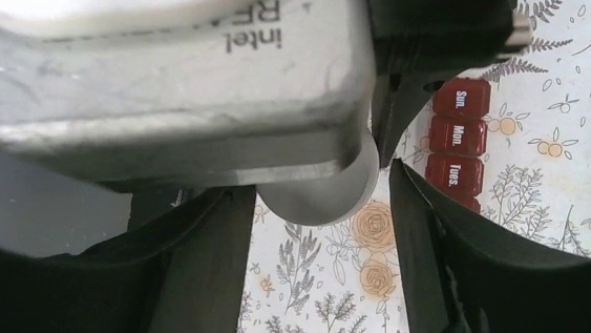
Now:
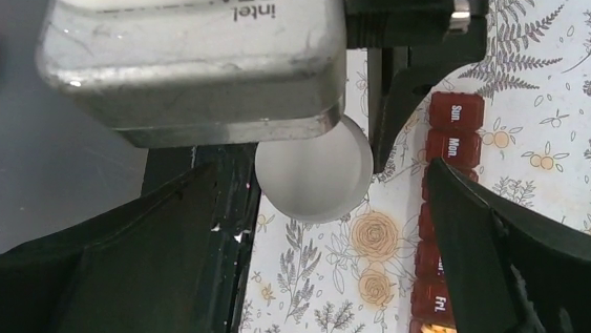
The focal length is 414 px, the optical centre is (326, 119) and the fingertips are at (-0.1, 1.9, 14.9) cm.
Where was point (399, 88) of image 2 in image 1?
[409, 85]
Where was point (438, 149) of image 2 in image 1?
[442, 137]
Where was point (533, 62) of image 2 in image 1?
[542, 44]
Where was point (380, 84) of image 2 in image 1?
[388, 80]
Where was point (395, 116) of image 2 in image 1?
[403, 113]
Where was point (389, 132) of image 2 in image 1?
[396, 129]
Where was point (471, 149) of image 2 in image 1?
[477, 137]
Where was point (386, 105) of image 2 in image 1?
[394, 102]
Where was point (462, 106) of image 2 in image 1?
[467, 92]
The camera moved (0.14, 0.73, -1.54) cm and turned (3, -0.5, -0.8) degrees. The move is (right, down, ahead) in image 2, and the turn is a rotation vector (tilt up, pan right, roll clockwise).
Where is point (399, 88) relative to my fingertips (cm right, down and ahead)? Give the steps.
Same point in image 1: (409, 85)
Lens distortion: small
With the camera's turn undone = (409, 85) rotated by (-3, 0.5, 0.8) degrees = (413, 108)
Shift in y = 108 - 88 = 20 px
Pixels from centre = 108 - 119 = -11 px
Depth = (focal length × move down - pixels from centre × move ahead) / shift = (414 × 0.73 - (-11) × (-1.54)) / 20 = (302.22 - 16.94) / 20 = 285.28 / 20 = 14.3 cm
Right of the camera = (x - centre x) × depth / focal length = (399 - 326) × 14.3 / 414 = 2.5 cm
Down from the camera = (y - centre y) × depth / focal length = (88 - 119) × 14.3 / 414 = -1.1 cm
From the fingertips = (right, down, depth) - fingertips = (2.5, -1.1, 14.3) - (-0.1, 1.9, 14.9) = (2.6, -3.0, -0.6) cm
Would the fingertips close on that exact spot? no
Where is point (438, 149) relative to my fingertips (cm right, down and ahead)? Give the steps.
Same point in image 1: (442, 137)
Lens distortion: small
With the camera's turn undone = (442, 137) rotated by (-3, 0.5, 0.8) degrees = (446, 161)
Shift in y = 161 - 149 = 12 px
Pixels from centre = 161 - 119 = 42 px
Depth = (focal length × move down - pixels from centre × move ahead) / shift = (414 × 0.73 - 42 × (-1.54)) / 12 = (302.22 - (-64.68)) / 12 = 366.9 / 12 = 30.6 cm
Right of the camera = (x - centre x) × depth / focal length = (438 - 326) × 30.6 / 414 = 8.3 cm
Down from the camera = (y - centre y) × depth / focal length = (149 - 119) × 30.6 / 414 = 2.2 cm
From the fingertips = (right, down, depth) - fingertips = (8.3, 2.2, 30.6) - (-0.1, 1.9, 14.9) = (8.4, 0.3, 15.7) cm
Would the fingertips close on that exact spot? no
